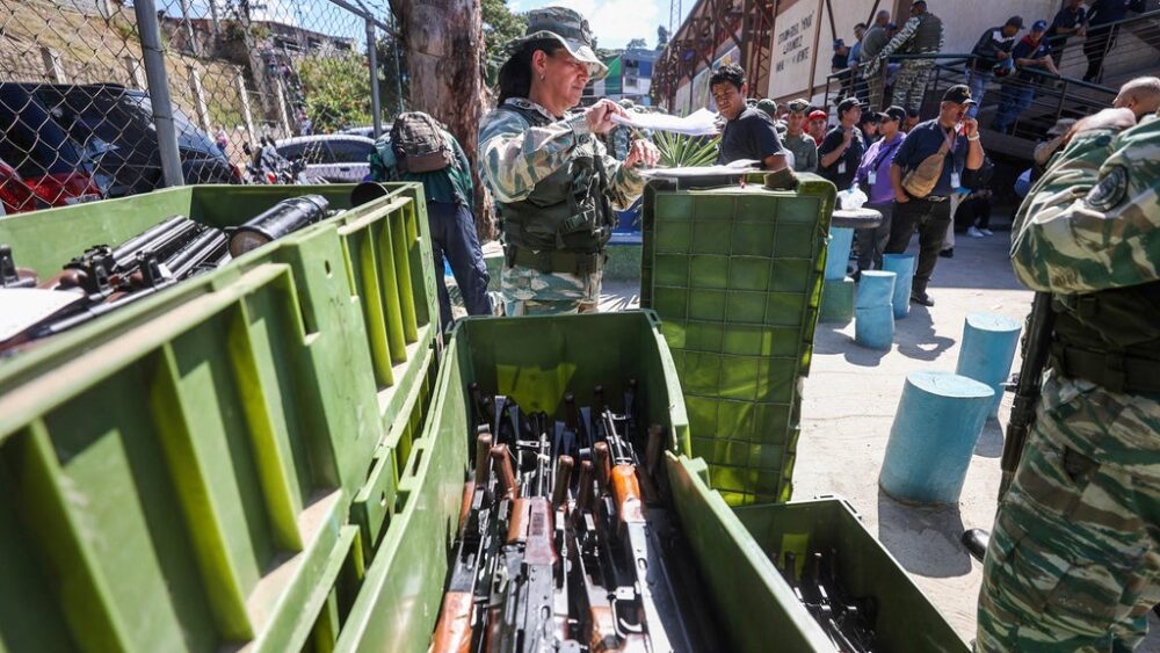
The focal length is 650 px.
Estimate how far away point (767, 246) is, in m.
1.887
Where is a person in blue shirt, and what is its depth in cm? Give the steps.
Position in the image: (947, 183)
Edge pixels: (912, 299), (961, 84)
Apparent size = sqrt((961 - 912)^2 + (299 - 84)^2) = 221 px
Real size ≈ 149.3 cm
Depth = focal length * real size / apparent size = 650 * 149.3 / 221 = 439.1 cm
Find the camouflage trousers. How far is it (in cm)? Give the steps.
Position in the image: (548, 291)
Edge pixels: (500, 290), (599, 294)
Apparent size = sqrt((599 - 500)^2 + (294 - 290)^2) = 99 px
Real size ≈ 36.0 cm
Depth = focal length * real size / apparent size = 650 * 36.0 / 99 = 236.4 cm
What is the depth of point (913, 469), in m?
2.353
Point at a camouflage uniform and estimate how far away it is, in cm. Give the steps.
Position in the image: (519, 179)
Edge pixels: (533, 102), (558, 311)
Apparent size = sqrt((558 - 533)^2 + (311 - 102)^2) = 210 px
Real size ≈ 64.7 cm
Depth = focal length * real size / apparent size = 650 * 64.7 / 210 = 200.3 cm
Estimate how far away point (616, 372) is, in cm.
183.9
